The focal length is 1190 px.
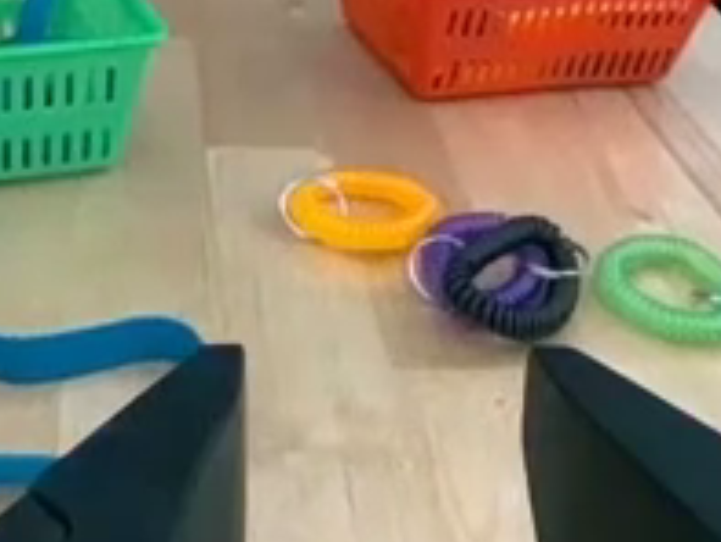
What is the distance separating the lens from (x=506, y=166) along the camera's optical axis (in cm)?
50.9

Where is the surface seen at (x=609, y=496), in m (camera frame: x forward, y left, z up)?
(0.087, -0.017, -0.016)

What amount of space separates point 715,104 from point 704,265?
0.17 meters

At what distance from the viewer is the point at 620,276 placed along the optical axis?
436 mm

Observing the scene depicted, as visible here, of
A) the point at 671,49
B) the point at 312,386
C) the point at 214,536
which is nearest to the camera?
the point at 214,536

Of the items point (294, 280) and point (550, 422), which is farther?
point (294, 280)

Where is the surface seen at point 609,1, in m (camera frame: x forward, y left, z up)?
(0.549, -0.113, 0.124)

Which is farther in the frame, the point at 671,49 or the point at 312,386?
the point at 671,49

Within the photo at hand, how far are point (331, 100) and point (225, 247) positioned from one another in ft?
0.44

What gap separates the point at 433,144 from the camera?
523mm

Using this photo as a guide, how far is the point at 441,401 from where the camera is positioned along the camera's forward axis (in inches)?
15.13

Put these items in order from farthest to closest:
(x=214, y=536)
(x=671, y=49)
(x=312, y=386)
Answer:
(x=671, y=49)
(x=312, y=386)
(x=214, y=536)

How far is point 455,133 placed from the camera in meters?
0.53

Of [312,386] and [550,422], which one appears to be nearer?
[550,422]

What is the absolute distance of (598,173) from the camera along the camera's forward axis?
508mm

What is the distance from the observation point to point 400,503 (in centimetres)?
34.7

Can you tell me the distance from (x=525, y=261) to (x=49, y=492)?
348 mm

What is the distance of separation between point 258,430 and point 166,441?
28.2 centimetres

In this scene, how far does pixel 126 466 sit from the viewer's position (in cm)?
7.9

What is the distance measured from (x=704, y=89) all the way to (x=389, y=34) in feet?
0.53

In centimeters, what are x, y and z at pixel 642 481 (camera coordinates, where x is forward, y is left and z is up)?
(8.2, -1.9, -1.4)

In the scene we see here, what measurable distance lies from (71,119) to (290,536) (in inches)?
7.96

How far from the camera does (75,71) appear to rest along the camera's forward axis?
0.44m
